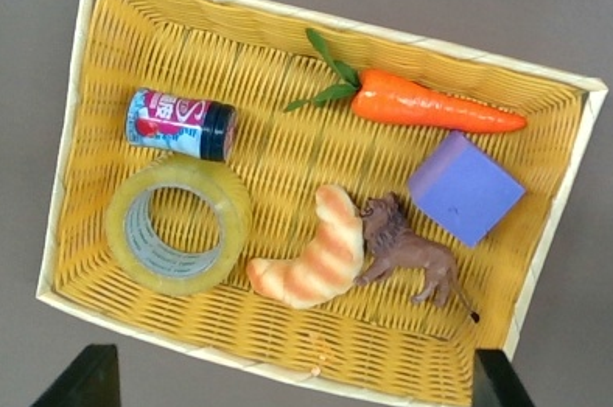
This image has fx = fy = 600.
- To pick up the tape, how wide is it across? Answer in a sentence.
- Width-wise, the tape comes in at 11.6 centimeters.
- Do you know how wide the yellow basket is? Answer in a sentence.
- The breadth of the yellow basket is about 38.2 centimeters.
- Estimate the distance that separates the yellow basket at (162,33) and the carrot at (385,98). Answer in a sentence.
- Measured point to point, the yellow basket at (162,33) and the carrot at (385,98) are 19.3 centimeters apart.
